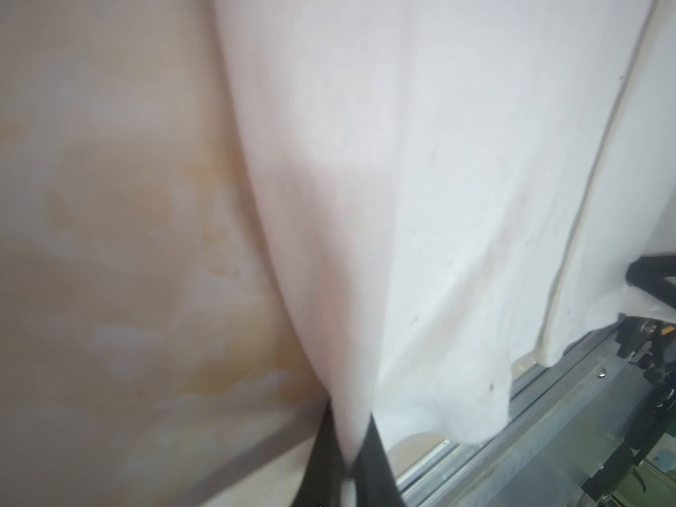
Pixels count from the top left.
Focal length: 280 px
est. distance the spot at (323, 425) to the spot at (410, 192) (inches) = 2.5
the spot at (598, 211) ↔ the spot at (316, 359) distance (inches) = 5.4
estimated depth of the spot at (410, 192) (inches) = 2.6
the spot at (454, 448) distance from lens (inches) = 6.2
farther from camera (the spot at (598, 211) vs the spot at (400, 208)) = spot at (598, 211)
